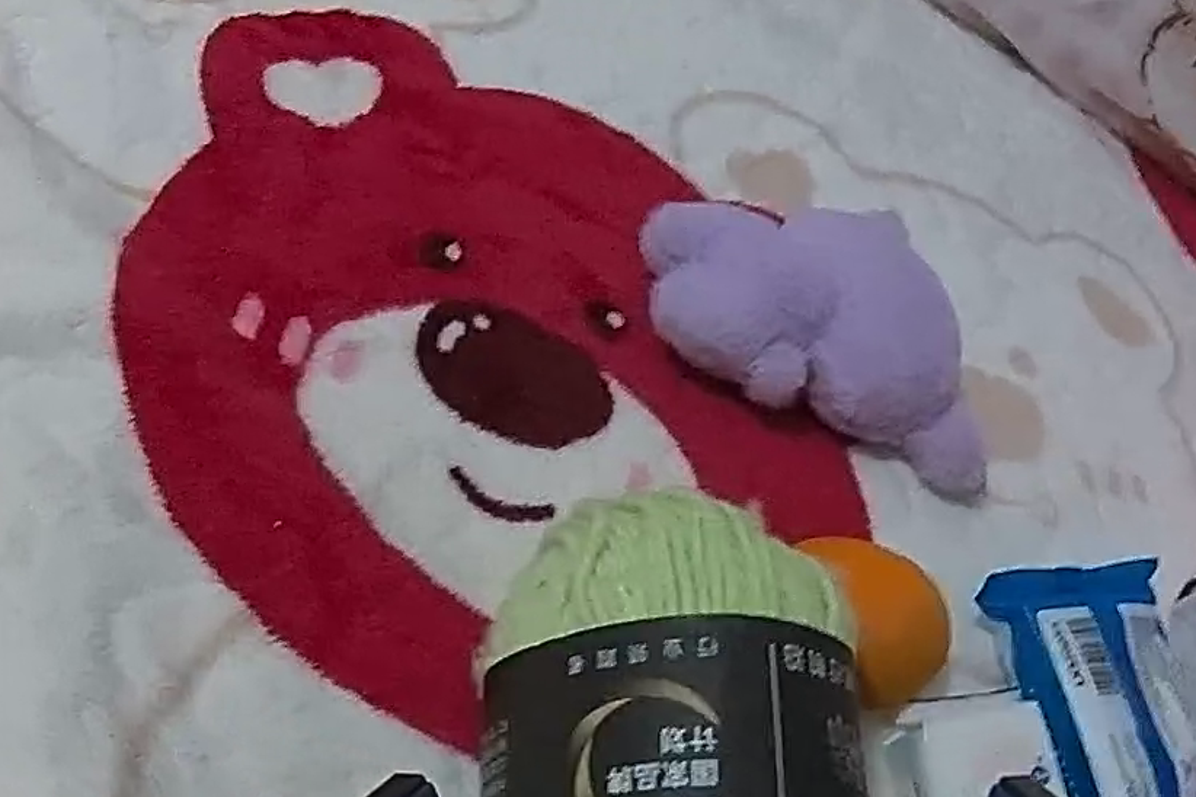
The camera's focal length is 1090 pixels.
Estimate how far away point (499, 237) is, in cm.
29.2
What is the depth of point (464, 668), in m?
0.234
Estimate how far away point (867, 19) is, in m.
0.421
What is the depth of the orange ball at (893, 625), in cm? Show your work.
Real size: about 4.2 cm
Edge pixels: (856, 538), (922, 691)
Size in pixels = sqrt((922 - 856)^2 + (691 - 538)^2) = 167 px
Distance from the camera = focal length * real size / size in pixels = 1090 * 4.2 / 167 = 27.4 cm
